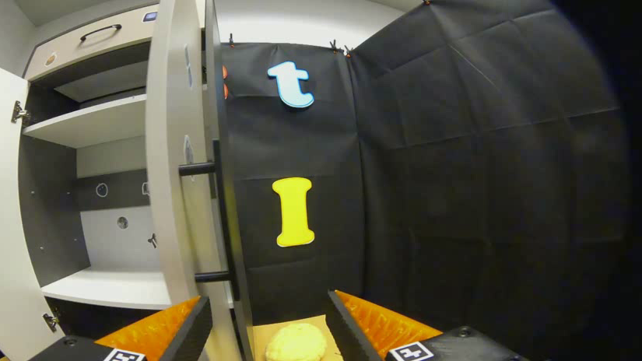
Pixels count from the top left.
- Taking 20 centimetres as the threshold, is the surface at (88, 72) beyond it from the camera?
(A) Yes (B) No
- A
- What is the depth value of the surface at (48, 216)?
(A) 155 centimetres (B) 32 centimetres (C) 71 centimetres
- B
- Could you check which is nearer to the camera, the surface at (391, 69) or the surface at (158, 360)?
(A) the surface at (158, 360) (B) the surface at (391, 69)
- A
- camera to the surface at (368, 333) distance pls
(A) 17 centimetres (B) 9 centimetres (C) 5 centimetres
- B
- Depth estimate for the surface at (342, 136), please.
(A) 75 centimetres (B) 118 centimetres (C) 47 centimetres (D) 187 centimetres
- B
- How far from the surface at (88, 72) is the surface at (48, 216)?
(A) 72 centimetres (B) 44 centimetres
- B
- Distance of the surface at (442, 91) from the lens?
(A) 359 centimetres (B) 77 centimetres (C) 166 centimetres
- B
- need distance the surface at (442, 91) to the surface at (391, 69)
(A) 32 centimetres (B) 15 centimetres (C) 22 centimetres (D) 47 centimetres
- A
